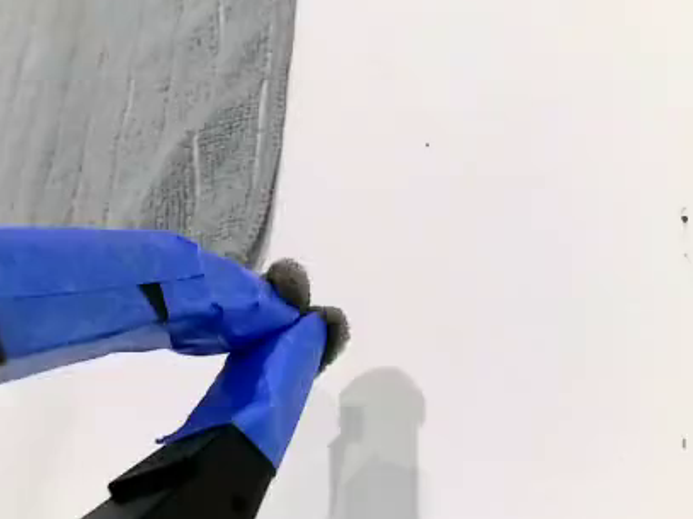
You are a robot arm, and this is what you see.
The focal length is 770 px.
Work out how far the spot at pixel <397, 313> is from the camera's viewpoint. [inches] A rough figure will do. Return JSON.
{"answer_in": 6}
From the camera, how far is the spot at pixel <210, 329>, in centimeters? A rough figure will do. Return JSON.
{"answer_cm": 11}
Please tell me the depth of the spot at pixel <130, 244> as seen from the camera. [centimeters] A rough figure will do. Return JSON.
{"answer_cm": 10}
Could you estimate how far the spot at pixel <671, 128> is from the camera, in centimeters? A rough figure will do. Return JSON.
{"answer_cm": 12}
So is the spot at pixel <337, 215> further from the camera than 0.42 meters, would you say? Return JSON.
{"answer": false}
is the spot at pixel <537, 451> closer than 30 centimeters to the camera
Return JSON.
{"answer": true}
